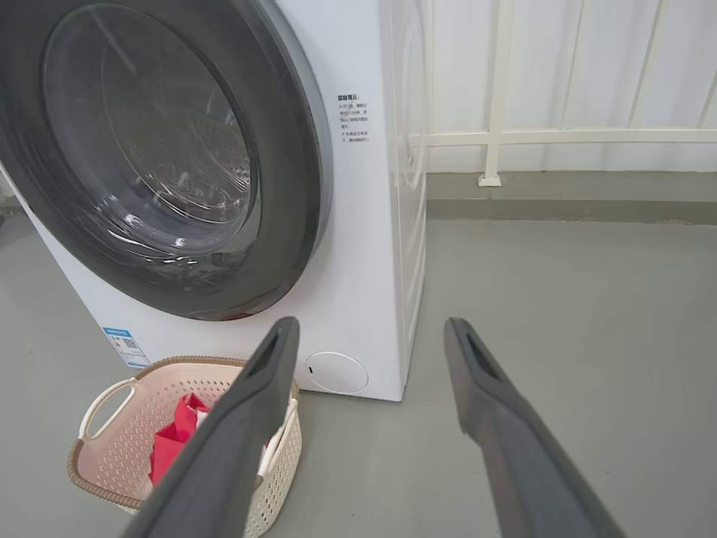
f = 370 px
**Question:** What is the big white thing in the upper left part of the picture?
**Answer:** It is a front-loading washing machine.

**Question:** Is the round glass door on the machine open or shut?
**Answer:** The round glass door is shut.

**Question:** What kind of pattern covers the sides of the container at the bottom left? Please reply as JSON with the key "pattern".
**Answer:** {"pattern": "small holes"}

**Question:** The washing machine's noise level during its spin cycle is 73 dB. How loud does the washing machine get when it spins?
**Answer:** 73 dB

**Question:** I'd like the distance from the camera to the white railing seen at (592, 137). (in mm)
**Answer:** Looks like 1011mm.

